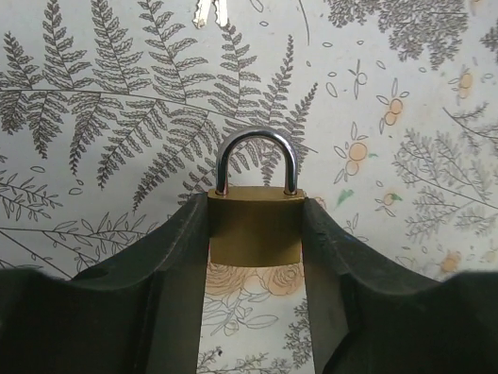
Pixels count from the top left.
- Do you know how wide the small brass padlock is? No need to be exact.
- 0.04 meters.
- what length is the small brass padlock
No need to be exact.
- 0.05 meters.
